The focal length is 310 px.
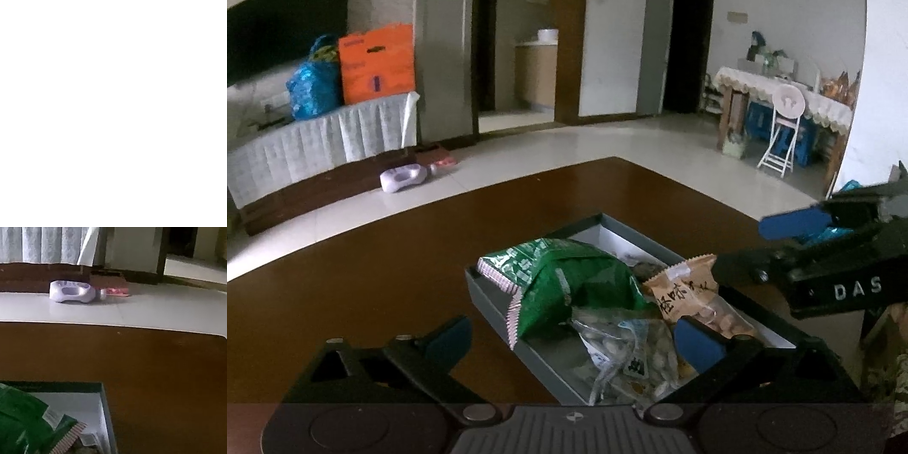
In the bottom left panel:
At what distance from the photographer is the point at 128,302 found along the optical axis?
1.966 metres

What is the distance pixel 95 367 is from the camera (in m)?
0.429

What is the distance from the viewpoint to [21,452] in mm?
232

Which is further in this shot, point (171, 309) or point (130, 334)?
point (171, 309)

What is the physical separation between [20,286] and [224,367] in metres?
1.634

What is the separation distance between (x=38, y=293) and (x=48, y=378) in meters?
1.601

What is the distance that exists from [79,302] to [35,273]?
1.048ft

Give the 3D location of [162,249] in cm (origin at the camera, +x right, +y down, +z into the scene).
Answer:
(38.0, -68.0, 228.2)

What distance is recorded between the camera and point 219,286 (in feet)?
8.696

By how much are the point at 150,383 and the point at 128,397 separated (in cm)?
4.5

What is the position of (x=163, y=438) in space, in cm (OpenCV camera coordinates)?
(5.7, 10.4, 32.7)

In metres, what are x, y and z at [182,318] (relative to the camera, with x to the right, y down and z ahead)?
(0.420, -0.141, 1.883)

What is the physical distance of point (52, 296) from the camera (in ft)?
5.878

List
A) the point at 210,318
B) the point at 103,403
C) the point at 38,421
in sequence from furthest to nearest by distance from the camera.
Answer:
1. the point at 210,318
2. the point at 103,403
3. the point at 38,421

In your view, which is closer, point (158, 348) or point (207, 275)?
point (158, 348)

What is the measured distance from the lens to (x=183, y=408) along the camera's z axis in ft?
1.240

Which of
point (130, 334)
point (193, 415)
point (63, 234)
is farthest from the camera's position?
point (63, 234)

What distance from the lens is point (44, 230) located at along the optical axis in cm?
170.8

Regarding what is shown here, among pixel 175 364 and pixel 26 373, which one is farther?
pixel 175 364

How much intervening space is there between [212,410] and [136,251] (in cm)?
201.8

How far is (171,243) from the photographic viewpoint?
11.585 ft

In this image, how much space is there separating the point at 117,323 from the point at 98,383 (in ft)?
4.446

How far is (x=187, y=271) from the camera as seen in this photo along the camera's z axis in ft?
9.566
